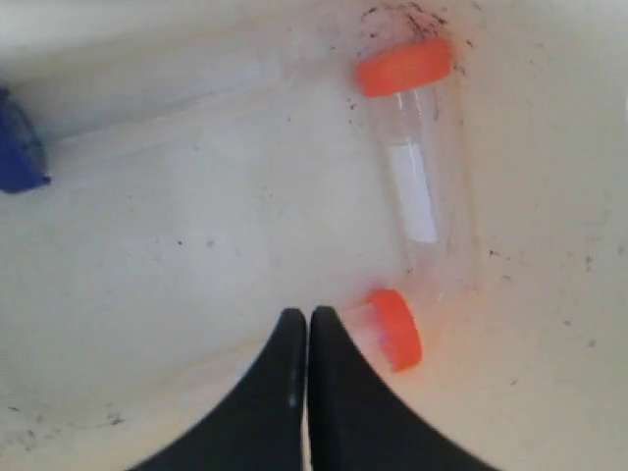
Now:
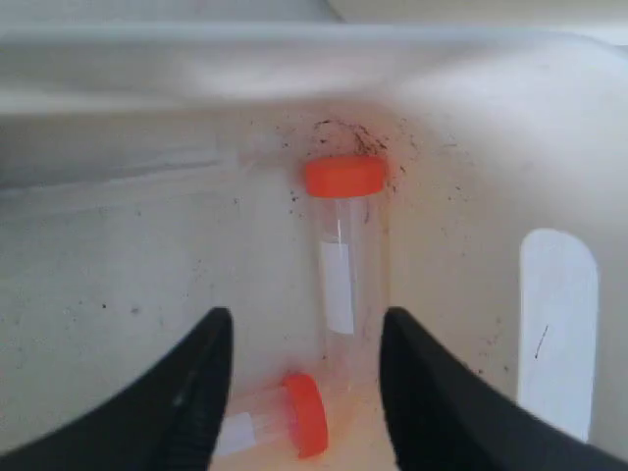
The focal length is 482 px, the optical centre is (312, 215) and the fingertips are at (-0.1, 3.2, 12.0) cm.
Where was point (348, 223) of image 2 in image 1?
[416, 125]
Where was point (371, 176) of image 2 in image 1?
[433, 61]
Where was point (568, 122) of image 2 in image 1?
out of view
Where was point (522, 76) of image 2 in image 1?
out of view
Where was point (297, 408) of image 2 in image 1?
[386, 324]
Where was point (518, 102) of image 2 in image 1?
out of view
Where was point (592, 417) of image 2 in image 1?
out of view
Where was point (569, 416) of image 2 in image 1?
out of view
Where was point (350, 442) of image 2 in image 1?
[445, 352]
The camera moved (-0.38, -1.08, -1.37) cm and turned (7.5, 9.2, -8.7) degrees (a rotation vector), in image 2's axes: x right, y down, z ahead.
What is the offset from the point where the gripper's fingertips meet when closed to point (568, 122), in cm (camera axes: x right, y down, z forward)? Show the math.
In image 1: out of view, so can't triangulate
Estimated depth ≈ 11.8 cm
Right of the camera = (x - centre x) × depth / focal length = (568 - 312) × 11.8 / 482 = 6.3 cm
Down from the camera = (y - centre y) × depth / focal length = (122 - 215) × 11.8 / 482 = -2.3 cm
From the fingertips = (right, down, depth) - fingertips = (6.3, -2.3, 11.8) - (-0.1, 3.2, 12.0) = (6.4, -5.5, -0.2) cm
Would closing now pinch that exact spot? no
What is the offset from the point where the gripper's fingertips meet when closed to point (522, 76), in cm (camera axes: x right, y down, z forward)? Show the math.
In image 1: out of view, so can't triangulate
Estimated depth ≈ 11.0 cm
Right of the camera = (x - centre x) × depth / focal length = (522 - 312) × 11.0 / 482 = 4.8 cm
Down from the camera = (y - centre y) × depth / focal length = (76 - 215) × 11.0 / 482 = -3.2 cm
From the fingertips = (right, down, depth) - fingertips = (4.8, -3.2, 11.0) - (-0.1, 3.2, 12.0) = (4.9, -6.4, -1.0) cm
Would closing now pinch that exact spot? no
